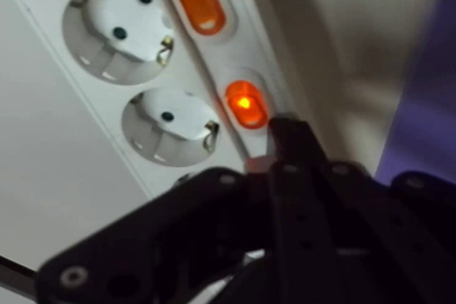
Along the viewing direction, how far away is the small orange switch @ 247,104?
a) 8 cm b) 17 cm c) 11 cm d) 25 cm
b)
